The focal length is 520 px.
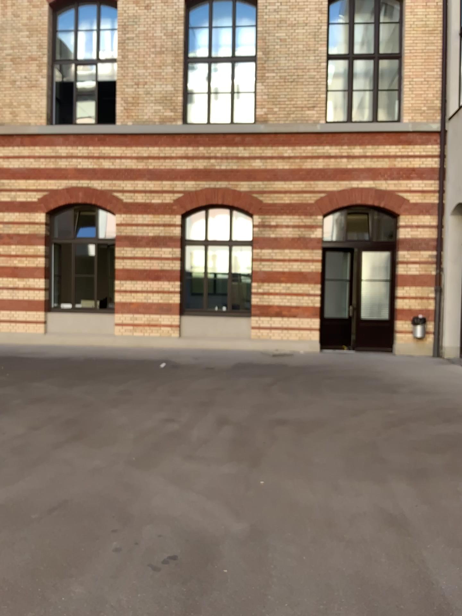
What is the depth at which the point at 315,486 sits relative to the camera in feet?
12.3

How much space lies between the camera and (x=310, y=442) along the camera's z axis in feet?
15.6

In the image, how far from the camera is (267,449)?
15.0ft

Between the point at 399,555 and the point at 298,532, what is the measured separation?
0.57 m

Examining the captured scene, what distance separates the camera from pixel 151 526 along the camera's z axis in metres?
3.07

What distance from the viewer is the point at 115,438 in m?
4.90

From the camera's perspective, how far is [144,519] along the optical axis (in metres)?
3.16

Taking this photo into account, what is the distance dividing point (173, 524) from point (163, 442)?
1697 mm

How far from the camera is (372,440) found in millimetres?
4812

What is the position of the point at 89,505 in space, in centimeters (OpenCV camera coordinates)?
(-94, 131, 339)

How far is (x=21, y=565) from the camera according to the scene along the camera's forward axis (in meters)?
2.61

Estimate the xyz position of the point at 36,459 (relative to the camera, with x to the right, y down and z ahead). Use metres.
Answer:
(-1.65, 1.29, 4.34)

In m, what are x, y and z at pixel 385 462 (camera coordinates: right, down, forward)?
(1.26, 1.28, 4.25)

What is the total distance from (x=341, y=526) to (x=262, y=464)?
3.91ft

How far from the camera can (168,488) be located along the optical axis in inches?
145
